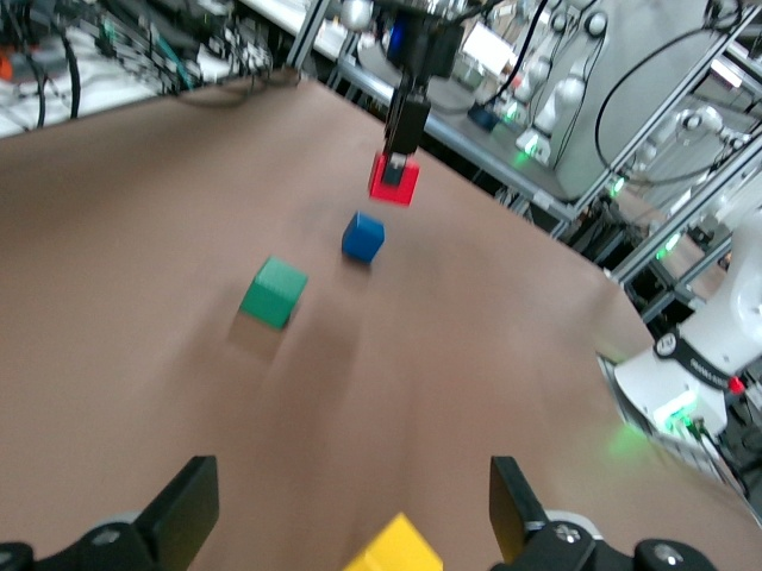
- Give your best guess for how wide the blue cube is. A rough figure will do. Don't use digits.
- Six centimetres.
- Give me the range from the camera to the blue cube. A rough figure will do. Don't use digits.
- Seventy centimetres.
